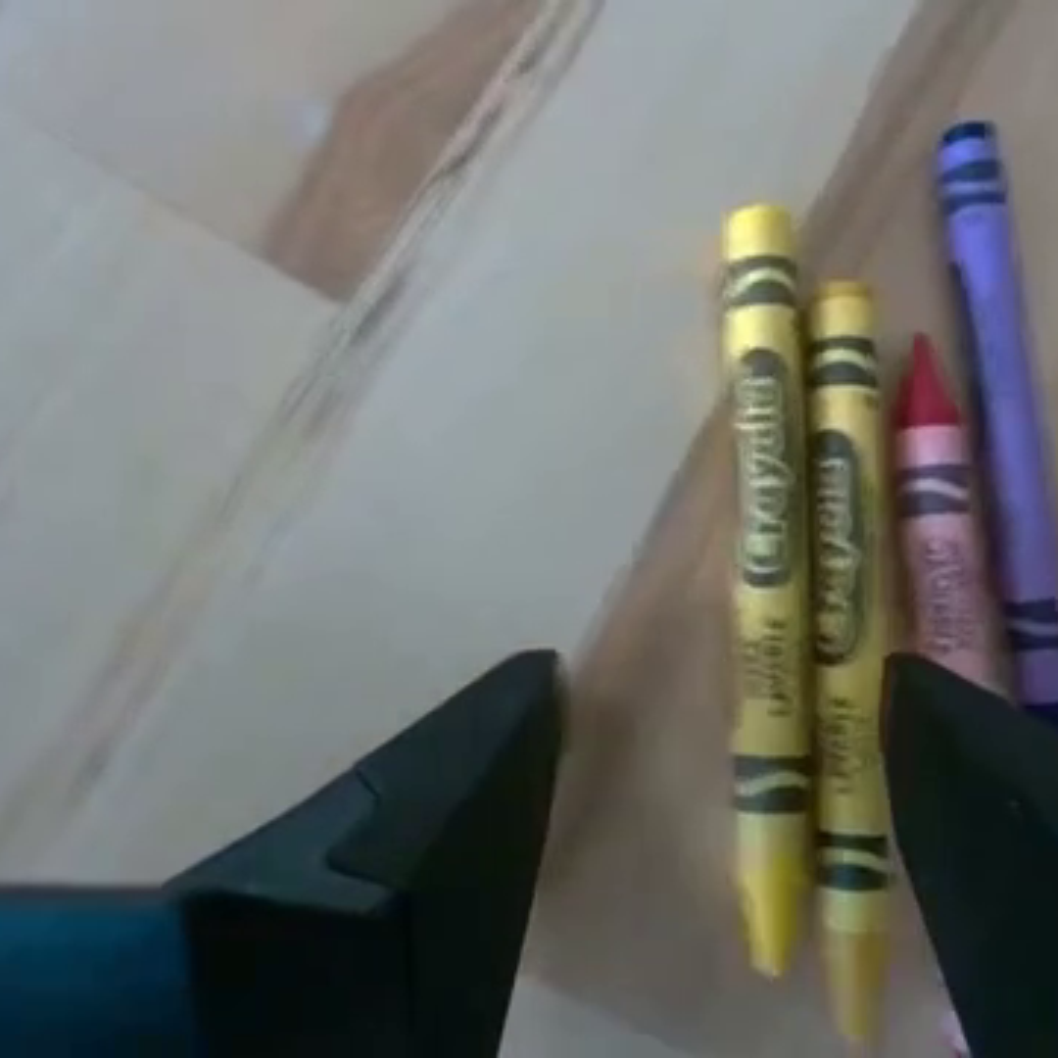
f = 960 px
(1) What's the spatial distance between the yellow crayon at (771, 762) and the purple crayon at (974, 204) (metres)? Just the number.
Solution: 0.081
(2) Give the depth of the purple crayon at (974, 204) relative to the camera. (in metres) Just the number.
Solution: 0.130
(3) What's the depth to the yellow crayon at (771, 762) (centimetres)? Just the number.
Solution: 10.7
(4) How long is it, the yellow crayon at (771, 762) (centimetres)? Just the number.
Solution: 9.0
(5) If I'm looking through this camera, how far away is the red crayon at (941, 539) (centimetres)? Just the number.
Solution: 11.9
